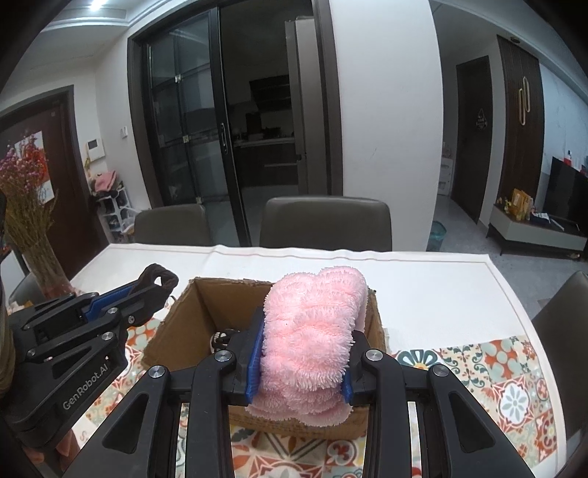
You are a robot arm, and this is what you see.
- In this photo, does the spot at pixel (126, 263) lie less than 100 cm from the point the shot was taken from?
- Yes
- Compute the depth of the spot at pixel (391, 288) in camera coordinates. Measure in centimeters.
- 45.4 cm
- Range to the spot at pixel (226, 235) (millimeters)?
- 1834 mm
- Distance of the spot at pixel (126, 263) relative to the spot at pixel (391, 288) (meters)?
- 0.824 m
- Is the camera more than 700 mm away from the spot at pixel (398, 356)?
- No
